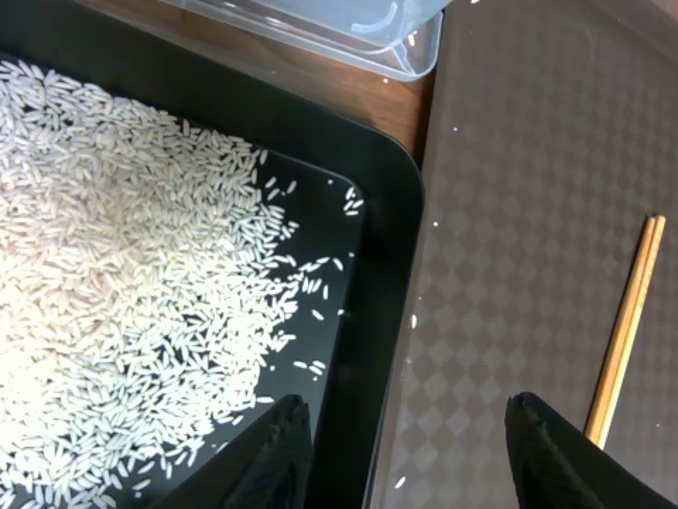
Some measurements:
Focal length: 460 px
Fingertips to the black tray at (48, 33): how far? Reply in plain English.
0.18 m.
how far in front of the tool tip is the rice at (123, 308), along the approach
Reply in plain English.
Around 0.08 m to go.
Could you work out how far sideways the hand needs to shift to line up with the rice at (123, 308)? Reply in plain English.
Probably 0.11 m to the left.
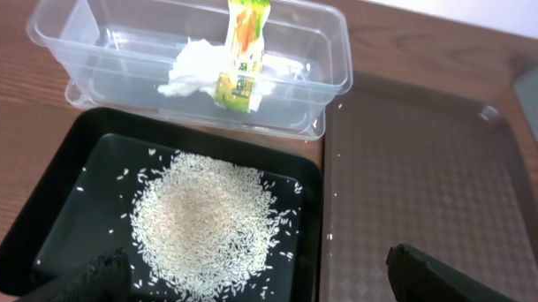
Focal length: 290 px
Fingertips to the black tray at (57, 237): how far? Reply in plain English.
0.28 m.
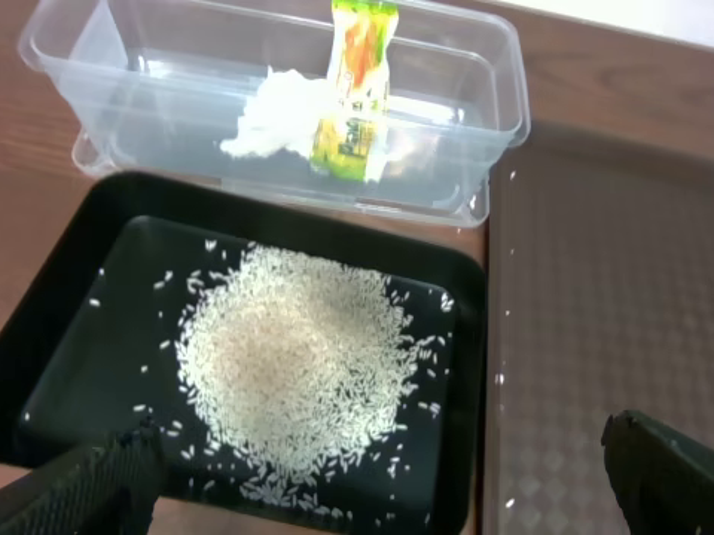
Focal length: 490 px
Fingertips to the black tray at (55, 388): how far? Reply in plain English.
0.28 m.
